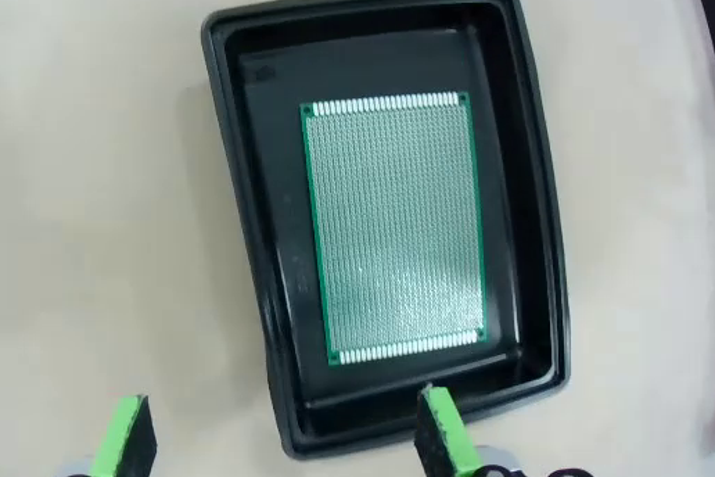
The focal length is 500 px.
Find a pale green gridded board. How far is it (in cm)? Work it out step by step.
Location: (390, 160)
Endpoints: (384, 97), (412, 354)
Span in pixels = √((412 − 384)² + (354 − 97)²) = 259 px
True span ≈ 12.1 cm
Depth = focal length × true span ÷ span in pixels = 500 × 12.1 ÷ 259 = 23.4 cm
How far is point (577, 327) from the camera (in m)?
0.235
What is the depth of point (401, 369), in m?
0.232
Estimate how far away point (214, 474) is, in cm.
23.9
